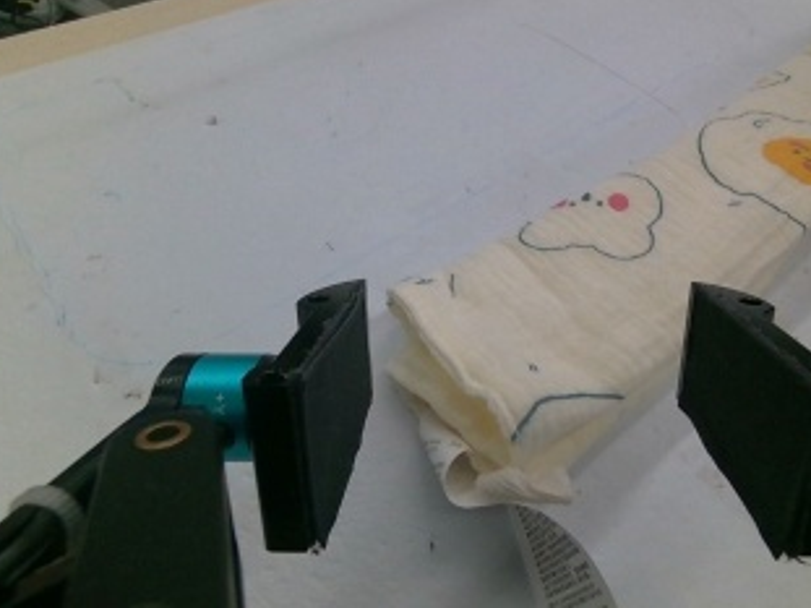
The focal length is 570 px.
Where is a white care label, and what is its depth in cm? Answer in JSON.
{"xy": [567, 577], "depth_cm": 15.4}
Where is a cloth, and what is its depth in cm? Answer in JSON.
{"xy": [543, 324], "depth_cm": 17.6}
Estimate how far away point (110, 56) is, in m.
0.295
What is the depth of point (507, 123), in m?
0.282
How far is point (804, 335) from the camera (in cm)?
21.3
